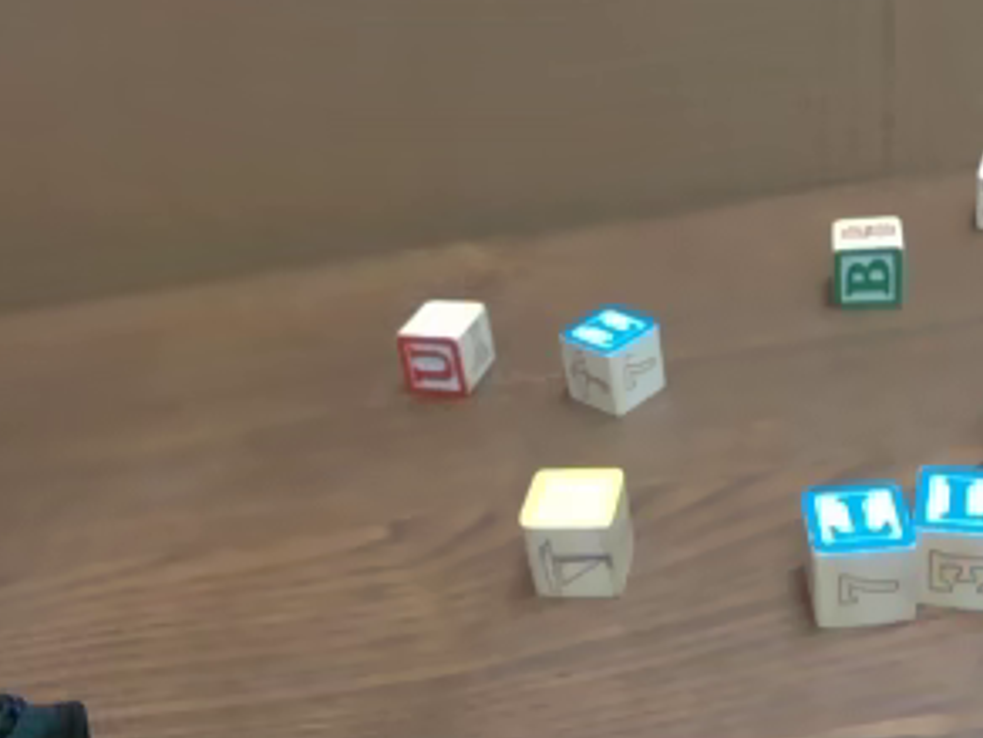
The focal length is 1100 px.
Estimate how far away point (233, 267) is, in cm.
66.3
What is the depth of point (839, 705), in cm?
29.9
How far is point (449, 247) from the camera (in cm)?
62.5
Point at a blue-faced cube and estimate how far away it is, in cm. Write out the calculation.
Pixel: (866, 571)
Opposite edges: (858, 487), (869, 625)
Apparent size = sqrt((869 - 858)^2 + (625 - 487)^2) = 138 px
Actual size ≈ 4.0 cm
Distance from the camera = focal length * actual size / apparent size = 1100 * 4.0 / 138 = 31.9 cm
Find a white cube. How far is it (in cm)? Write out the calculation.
Pixel: (577, 517)
Opposite edges: (577, 470), (577, 594)
Apparent size = 594 - 470 = 124 px
Actual size ≈ 4.0 cm
Distance from the camera = focal length * actual size / apparent size = 1100 * 4.0 / 124 = 35.5 cm
